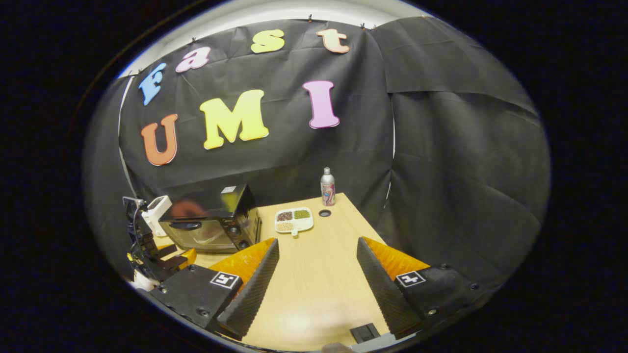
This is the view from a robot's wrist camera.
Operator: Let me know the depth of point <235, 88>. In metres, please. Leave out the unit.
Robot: 0.583
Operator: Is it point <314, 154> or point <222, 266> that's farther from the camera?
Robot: point <314, 154>
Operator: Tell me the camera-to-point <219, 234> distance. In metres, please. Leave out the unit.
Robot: 0.395
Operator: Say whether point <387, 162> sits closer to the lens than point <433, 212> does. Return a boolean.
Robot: False
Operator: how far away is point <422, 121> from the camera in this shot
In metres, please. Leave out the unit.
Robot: 0.604
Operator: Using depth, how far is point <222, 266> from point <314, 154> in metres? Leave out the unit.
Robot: 0.772
